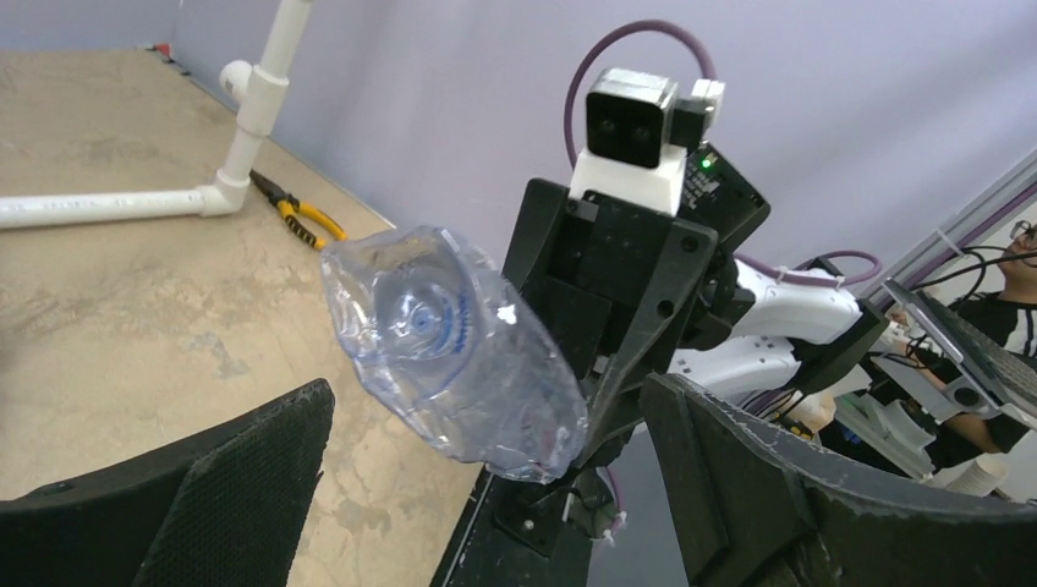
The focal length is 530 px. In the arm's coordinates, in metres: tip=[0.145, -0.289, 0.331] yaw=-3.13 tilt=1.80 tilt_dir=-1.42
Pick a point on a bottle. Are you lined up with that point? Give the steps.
Bottle: pixel (444, 339)
Where the gripper would land, going straight down: (498, 384)
Error right in the picture ≈ -0.022 m
Error up in the picture ≈ -0.006 m, after correcting for the viewing angle (in raw pixels, the point is above the landing spot)
Picture right, in the arm's axes = (cos(yaw), sin(yaw)) = (cos(-3.13), sin(-3.13)) = (-1.000, -0.012)
Picture up, in the arm's axes = (-sin(yaw), cos(yaw)) = (0.012, -1.000)
Move = error right × picture right + error up × picture up = -0.022 × (-1.000, -0.012) + (-0.006) × (0.012, -1.000) = (0.022, 0.006) m
New position = tip + move = (0.145, -0.289) + (0.022, 0.006) = (0.167, -0.283) m
Distance to move = √(0.022² + 0.006²) = 0.023 m
Lined up (within 0.02 m)? 0.023 ≥ 0.02, so no
